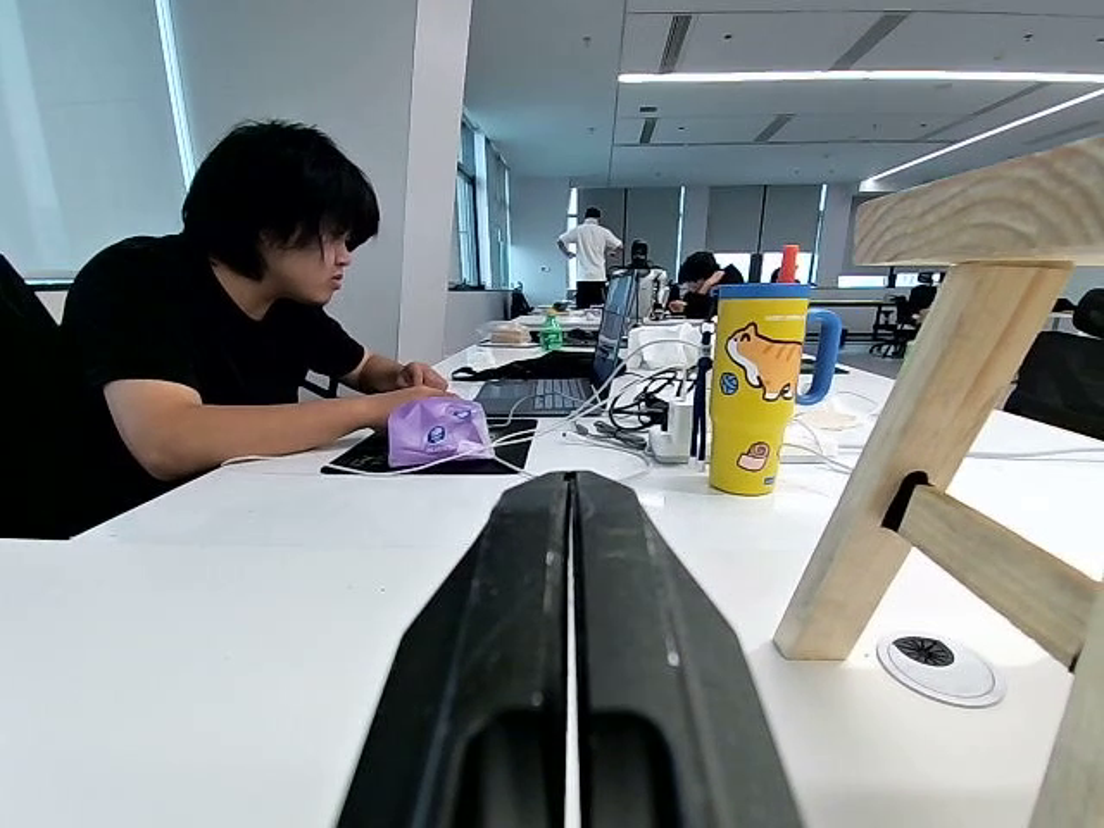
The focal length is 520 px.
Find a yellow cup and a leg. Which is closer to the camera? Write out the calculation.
Yellow cup: at (763, 388), depth ≈ 50.4 cm
Leg: at (906, 468), depth ≈ 22.2 cm
Depths: 22.2 < 50.4
Answer: leg
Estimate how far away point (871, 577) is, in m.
0.261
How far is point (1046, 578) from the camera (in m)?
0.158
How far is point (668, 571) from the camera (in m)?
0.067
